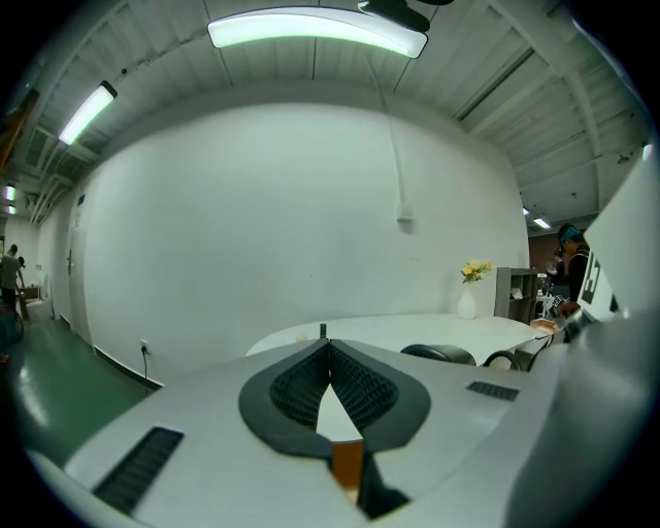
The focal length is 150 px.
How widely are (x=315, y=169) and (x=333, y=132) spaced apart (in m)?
0.329

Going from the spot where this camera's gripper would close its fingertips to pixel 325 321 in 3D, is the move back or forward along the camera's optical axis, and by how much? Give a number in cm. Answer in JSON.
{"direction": "forward", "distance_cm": 62.0}

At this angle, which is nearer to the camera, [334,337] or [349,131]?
[334,337]

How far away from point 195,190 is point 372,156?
1116 millimetres

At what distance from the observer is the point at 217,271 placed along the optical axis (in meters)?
0.725

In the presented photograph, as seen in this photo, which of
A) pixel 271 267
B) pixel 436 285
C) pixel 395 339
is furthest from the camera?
pixel 436 285

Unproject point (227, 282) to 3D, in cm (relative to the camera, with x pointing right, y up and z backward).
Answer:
(-53.5, -9.2, -72.9)

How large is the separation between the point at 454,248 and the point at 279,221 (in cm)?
108.8

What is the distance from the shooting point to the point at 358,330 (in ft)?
2.002

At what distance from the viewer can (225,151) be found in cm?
74.5

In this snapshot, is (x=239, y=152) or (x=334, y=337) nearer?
(x=334, y=337)

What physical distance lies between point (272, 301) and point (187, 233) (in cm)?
65.7

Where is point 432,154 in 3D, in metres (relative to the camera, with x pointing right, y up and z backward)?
(0.772, 0.829, -0.896)

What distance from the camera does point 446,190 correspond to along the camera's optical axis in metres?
0.886

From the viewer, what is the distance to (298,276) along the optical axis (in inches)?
30.12

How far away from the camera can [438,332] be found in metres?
0.529

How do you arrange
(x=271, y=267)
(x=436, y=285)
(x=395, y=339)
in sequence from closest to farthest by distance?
(x=395, y=339) → (x=271, y=267) → (x=436, y=285)

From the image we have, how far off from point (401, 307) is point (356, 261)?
0.368 metres

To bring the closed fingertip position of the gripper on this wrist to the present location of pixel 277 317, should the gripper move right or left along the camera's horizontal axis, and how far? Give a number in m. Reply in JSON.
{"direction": "left", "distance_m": 0.269}

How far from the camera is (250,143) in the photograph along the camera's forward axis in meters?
0.763

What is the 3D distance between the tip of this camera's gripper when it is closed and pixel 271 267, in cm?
71.2

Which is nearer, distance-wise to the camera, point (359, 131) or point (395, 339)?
point (395, 339)

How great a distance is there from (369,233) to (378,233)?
0.176ft

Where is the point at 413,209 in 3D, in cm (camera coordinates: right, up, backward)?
(50.3, 33.1, -84.5)

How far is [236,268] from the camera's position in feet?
2.417

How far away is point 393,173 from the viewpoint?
33.33 inches

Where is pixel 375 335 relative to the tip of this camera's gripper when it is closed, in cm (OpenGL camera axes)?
(16.9, -21.9, -44.2)
